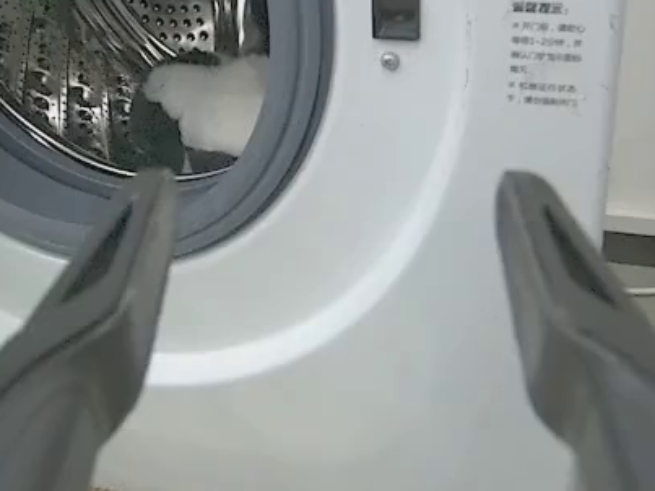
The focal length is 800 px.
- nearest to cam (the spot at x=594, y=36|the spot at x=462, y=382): The spot at x=594, y=36
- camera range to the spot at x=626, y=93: 86.5 cm
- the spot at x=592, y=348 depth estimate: 8.7 cm
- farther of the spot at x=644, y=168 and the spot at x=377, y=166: The spot at x=644, y=168
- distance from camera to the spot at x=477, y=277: 39.7 cm
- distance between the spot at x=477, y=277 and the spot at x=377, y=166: 7.4 cm
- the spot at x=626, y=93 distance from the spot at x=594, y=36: 59.8 cm
